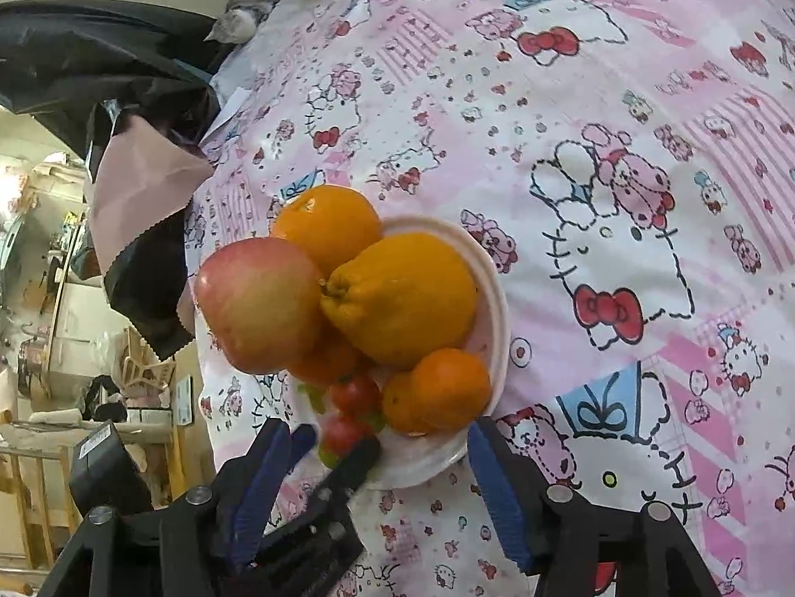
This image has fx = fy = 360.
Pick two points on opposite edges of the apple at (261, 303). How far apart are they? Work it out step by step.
Real span ≈ 6.9 cm
Opposite edges: (210, 331), (320, 273)
Span in pixels = √((320 − 210)² + (331 − 273)²) = 124 px
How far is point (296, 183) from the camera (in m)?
0.391
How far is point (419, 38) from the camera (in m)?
0.292
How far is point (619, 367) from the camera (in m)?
0.164
